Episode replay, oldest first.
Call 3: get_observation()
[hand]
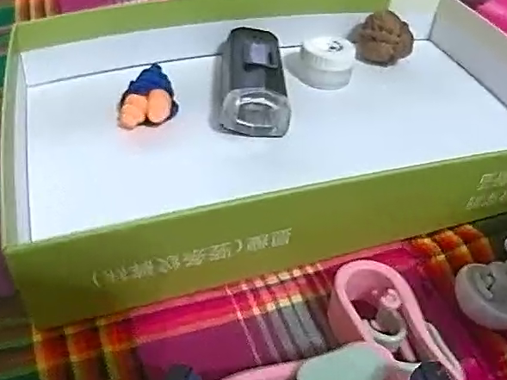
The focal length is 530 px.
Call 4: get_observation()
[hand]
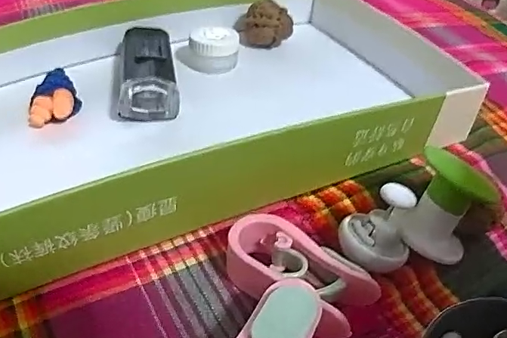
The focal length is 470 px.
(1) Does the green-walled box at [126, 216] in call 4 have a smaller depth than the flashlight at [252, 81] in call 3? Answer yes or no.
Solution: Yes.
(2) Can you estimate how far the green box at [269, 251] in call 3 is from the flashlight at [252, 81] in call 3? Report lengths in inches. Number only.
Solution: 3.3
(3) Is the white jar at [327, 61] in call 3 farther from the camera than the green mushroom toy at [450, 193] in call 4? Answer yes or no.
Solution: Yes.
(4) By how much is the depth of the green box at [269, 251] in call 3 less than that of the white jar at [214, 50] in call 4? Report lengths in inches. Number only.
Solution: 2.6
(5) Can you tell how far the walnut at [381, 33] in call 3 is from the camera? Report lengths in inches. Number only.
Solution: 10.1
